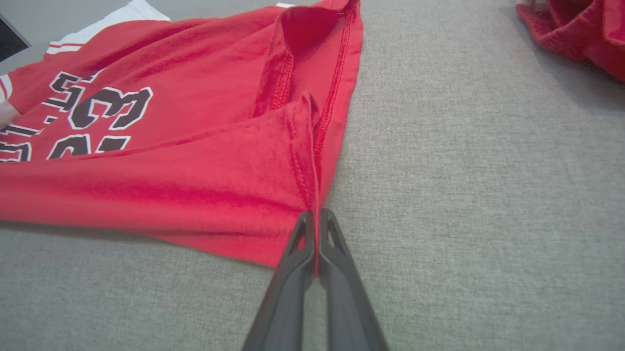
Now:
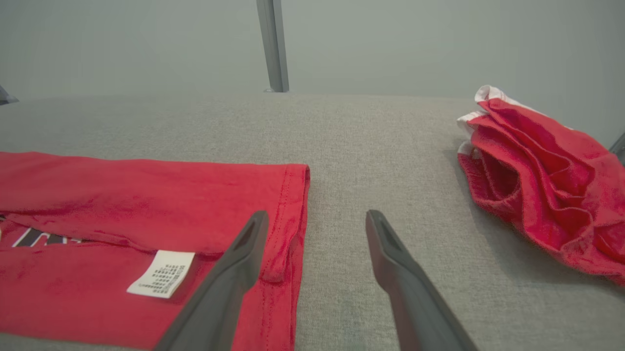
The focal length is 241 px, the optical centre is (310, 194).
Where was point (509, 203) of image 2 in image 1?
[584, 16]
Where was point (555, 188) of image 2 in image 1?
out of view
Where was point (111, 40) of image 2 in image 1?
out of view
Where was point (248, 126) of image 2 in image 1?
hidden
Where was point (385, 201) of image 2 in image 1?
[435, 51]
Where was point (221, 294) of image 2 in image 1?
on the gripper
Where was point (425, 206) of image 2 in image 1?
[482, 52]
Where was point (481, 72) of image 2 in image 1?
out of view
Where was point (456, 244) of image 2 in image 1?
[519, 81]
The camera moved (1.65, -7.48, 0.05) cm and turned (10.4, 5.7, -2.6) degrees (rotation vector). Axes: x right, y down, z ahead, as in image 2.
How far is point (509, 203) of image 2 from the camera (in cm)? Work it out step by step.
Match in image 1: (584, 16)
Lens distortion: too large to triangulate
Depth ≈ 15.6 cm
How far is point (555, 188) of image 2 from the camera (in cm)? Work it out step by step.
Match in image 1: out of view, so can't triangulate
Depth ≈ 14.5 cm
